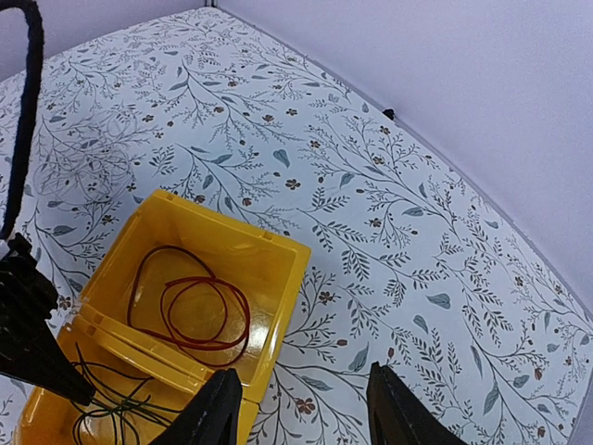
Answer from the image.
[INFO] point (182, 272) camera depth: 28.8cm
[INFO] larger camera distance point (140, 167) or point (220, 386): point (140, 167)
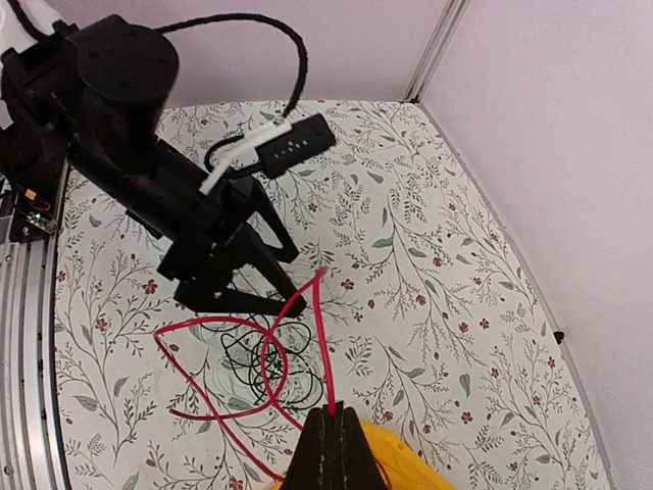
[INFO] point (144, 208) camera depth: 21.2cm
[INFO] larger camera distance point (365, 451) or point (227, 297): point (227, 297)
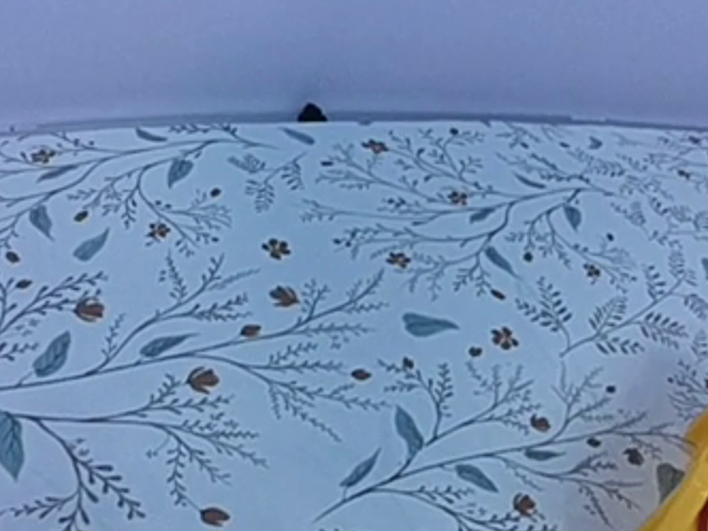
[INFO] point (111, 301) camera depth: 37.1cm
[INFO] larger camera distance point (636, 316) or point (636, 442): point (636, 316)
